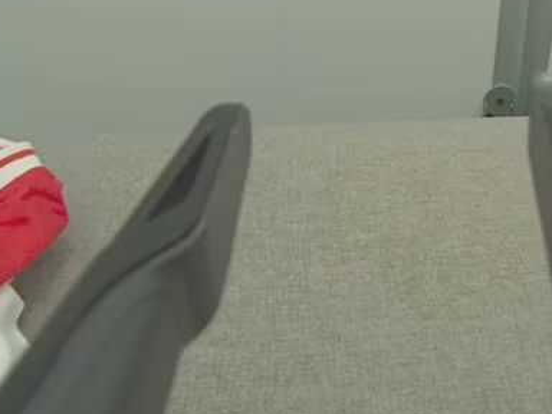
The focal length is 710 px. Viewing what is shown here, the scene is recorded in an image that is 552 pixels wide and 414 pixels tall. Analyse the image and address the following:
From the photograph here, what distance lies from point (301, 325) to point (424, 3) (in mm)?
478

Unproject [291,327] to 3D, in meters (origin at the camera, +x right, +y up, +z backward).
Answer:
(0.007, -0.046, -0.287)

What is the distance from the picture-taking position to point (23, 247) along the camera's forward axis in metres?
0.30

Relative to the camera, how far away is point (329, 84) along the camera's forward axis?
725 millimetres

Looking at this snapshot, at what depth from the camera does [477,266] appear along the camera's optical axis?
1.007 feet

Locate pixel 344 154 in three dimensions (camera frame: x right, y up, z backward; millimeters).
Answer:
(39, 30, -398)

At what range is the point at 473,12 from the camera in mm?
676

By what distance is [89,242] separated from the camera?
0.34m

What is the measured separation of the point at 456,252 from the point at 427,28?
43.0 centimetres

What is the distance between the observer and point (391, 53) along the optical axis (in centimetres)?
70.5

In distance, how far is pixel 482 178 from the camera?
366mm

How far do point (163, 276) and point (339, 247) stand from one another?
249mm

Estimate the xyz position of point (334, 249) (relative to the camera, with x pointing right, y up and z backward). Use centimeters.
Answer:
(2.7, -1.9, -32.2)

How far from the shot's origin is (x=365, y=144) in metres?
0.41

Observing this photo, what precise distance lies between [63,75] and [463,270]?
53.3cm

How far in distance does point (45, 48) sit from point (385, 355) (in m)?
0.55

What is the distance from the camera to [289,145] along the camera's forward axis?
409 millimetres
